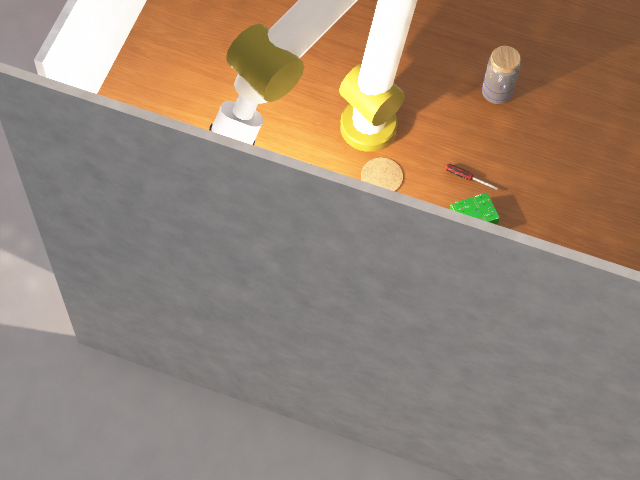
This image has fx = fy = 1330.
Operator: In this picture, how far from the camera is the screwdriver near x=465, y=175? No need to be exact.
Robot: Somewhere near 307 cm.
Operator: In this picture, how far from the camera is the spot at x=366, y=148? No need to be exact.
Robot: Somewhere near 309 cm.
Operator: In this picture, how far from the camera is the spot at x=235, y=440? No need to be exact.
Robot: Somewhere near 363 cm.
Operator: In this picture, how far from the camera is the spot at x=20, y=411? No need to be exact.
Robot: Somewhere near 365 cm.
